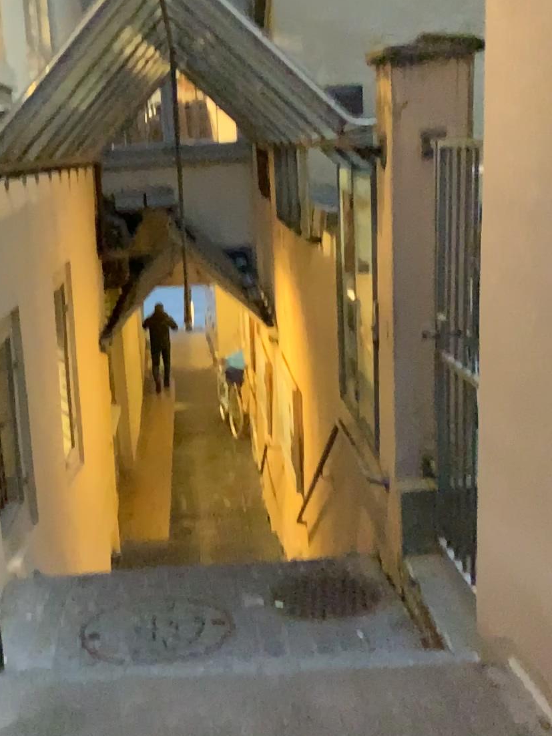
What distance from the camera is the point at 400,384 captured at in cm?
467

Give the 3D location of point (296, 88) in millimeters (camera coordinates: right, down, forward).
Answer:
(84, -1234, 4785)

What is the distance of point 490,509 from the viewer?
10.0 ft

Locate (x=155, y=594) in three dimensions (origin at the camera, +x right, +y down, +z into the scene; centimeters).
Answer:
(-55, 104, 478)

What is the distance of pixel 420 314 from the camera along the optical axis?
14.7 feet

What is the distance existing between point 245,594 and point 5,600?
1073mm

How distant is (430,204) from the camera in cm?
434

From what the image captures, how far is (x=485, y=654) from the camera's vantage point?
10.6ft

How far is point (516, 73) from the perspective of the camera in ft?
8.74

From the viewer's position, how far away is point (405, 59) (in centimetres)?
430

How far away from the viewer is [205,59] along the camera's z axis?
4664 mm

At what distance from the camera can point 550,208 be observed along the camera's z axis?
2528mm

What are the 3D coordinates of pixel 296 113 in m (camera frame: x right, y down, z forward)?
(0.08, -1.13, 4.81)

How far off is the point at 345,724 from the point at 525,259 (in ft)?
4.10
